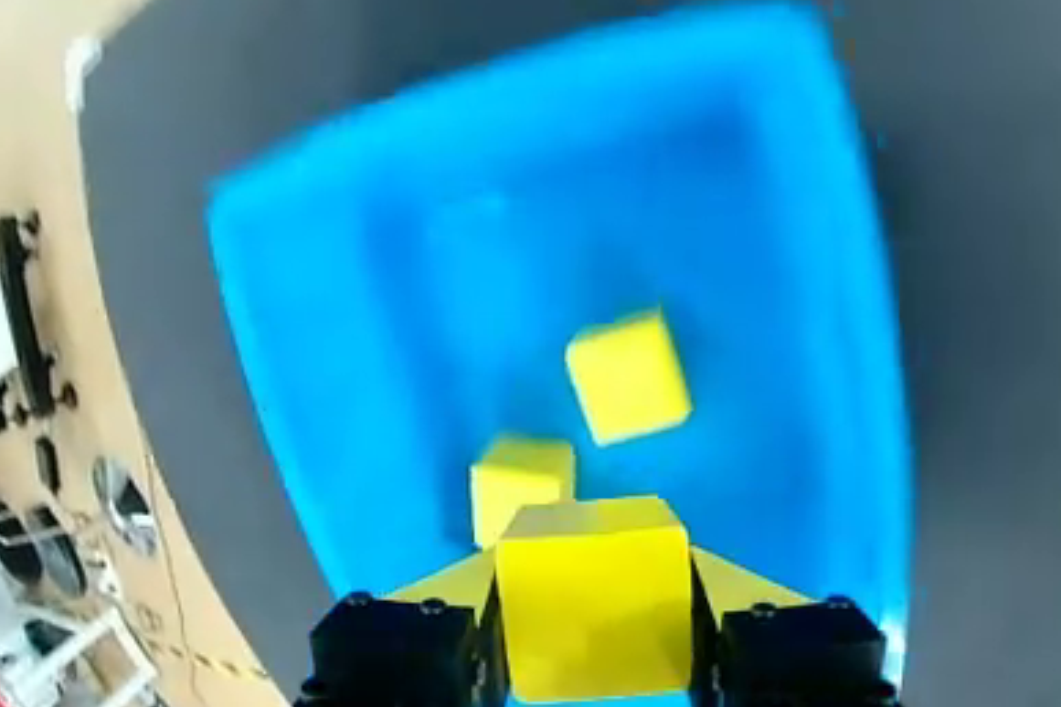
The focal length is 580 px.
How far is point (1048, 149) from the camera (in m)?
0.163
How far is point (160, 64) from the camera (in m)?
0.205
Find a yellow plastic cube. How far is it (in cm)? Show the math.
Pixel: (525, 472)
Edges: (472, 491), (571, 491)
Size in the image = 571 - 472 = 99 px
Physical size ~ 3.4 cm
Distance = focal length * physical size / size in the image = 580 * 3.4 / 99 = 19.9 cm
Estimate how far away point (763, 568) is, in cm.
21.3
